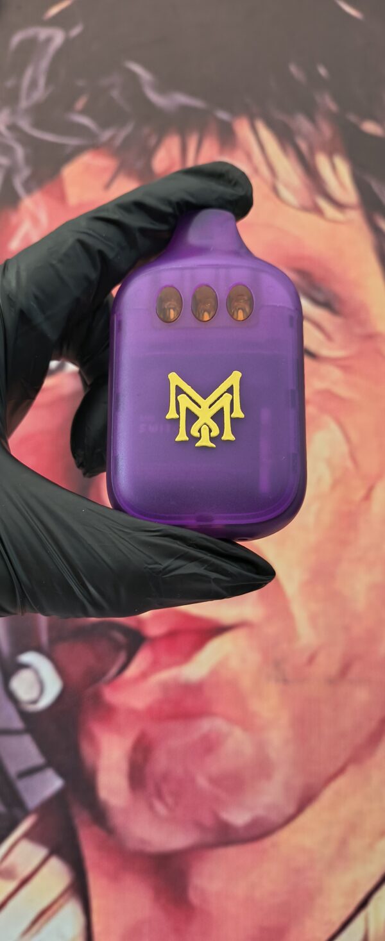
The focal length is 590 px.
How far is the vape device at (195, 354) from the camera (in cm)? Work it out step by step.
Edges: (216, 209), (214, 536)
Physical size ≈ 8.5 cm
Apparent size = √((216 - 214)² + (536 - 209)²) = 327 px
Depth = focal length · physical size / apparent size = 590 · 8.5 / 327 = 15.3 cm
